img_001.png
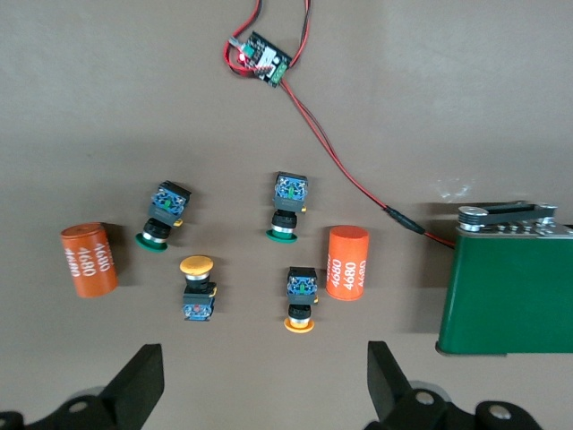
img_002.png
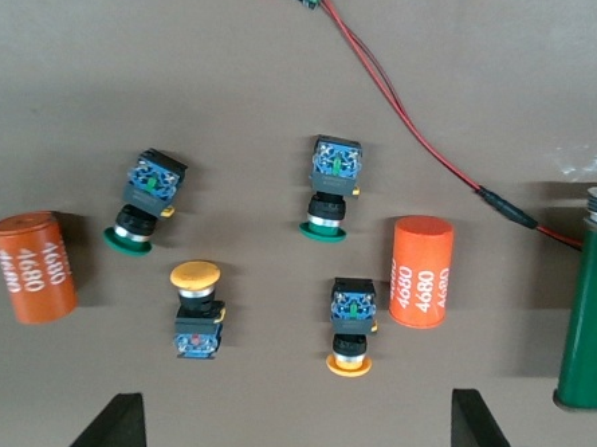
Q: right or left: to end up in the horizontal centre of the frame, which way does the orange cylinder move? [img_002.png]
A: right
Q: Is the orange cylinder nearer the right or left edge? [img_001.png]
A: left
